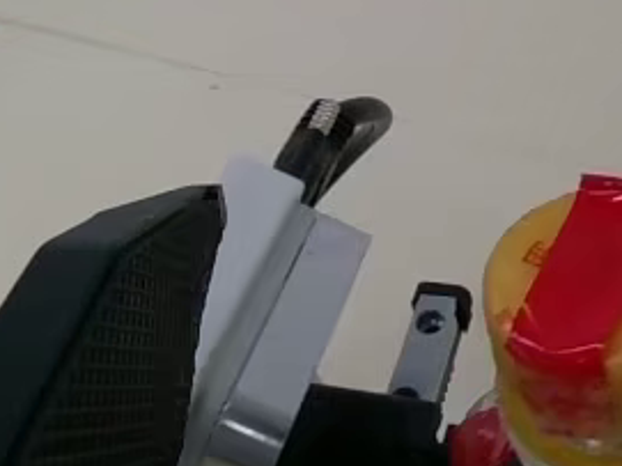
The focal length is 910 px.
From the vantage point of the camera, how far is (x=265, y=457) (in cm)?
13.0

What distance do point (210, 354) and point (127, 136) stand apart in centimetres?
39.6

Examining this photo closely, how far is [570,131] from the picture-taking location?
386 millimetres

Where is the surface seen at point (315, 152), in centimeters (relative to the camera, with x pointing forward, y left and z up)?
(16.1, -0.1, 1.4)

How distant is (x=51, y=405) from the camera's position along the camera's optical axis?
66mm

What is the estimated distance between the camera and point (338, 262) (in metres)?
0.140

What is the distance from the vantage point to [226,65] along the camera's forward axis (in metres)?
0.524

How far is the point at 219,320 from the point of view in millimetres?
132

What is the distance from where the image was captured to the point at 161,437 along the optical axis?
86mm

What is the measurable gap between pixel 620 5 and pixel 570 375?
38.6 centimetres

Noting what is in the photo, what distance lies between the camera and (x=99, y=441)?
7.4 centimetres

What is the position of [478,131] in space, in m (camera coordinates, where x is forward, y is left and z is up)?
(0.408, -0.077, 0.046)

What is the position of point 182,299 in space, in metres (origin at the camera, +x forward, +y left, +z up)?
(0.092, 0.012, -0.006)

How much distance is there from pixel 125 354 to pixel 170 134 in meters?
0.427

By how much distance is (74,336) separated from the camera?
0.070m
